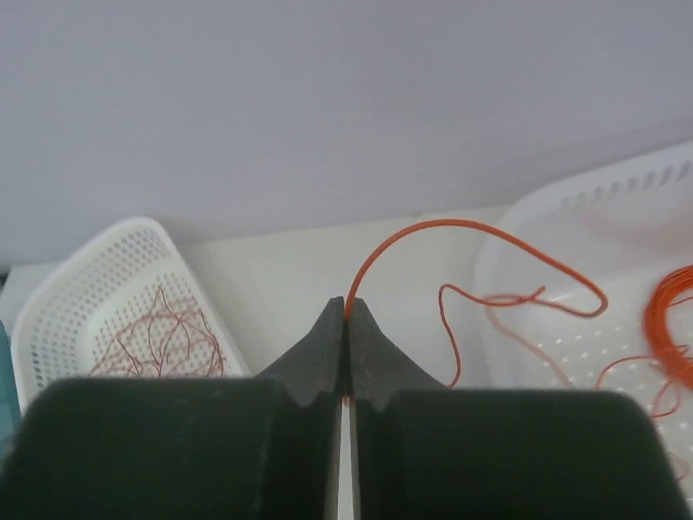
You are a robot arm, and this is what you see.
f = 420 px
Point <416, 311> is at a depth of 47.1 cm.
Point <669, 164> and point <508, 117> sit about 12.9 cm from each other.
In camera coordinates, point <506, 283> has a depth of 34.2 cm.
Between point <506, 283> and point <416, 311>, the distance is 14.4 cm.
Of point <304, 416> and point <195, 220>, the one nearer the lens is point <304, 416>.
